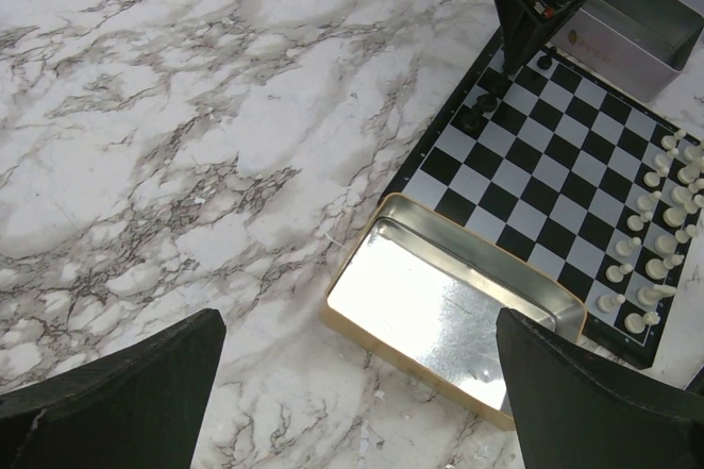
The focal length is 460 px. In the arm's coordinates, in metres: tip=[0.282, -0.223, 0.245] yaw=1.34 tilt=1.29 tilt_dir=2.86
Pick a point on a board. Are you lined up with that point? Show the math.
Board: pixel (531, 176)
Going straight down, the gripper lands at: (317, 401)
Error right in the image ≈ 0.196 m
Error up in the image ≈ 0.212 m
Image right, in the arm's axes = (cos(yaw), sin(yaw)) = (cos(1.34), sin(1.34)) = (0.229, 0.973)
Image up, in the arm's axes = (-sin(yaw), cos(yaw)) = (-0.973, 0.229)
Move = error right × image right + error up × image up = 0.196 × (0.229, 0.973) + 0.212 × (-0.973, 0.229) = (-0.161, 0.239) m
Target = tip + move = (0.282, -0.223) + (-0.161, 0.239) = (0.121, 0.016) m
Distance to move = √((-0.161)² + 0.239²) = 0.288 m
Lined up (within 0.02 m)? 0.288 ≥ 0.02, so no
